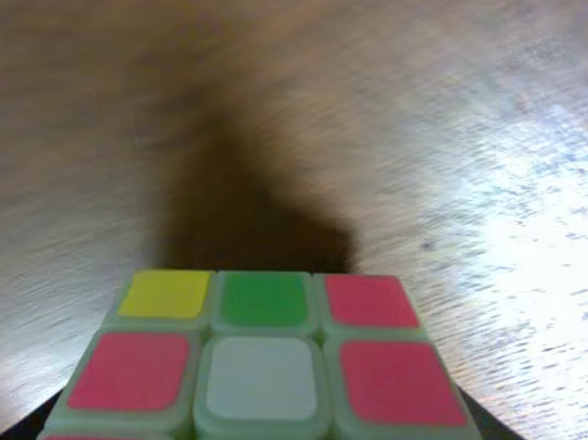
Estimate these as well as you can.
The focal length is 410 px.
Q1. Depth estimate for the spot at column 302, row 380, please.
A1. I'd say 6cm.

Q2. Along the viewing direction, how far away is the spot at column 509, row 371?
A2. Depth: 12cm.

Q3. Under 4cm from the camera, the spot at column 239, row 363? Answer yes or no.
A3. no

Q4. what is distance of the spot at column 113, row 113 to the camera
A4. That's 8cm.

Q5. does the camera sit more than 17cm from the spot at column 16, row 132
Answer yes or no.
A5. no

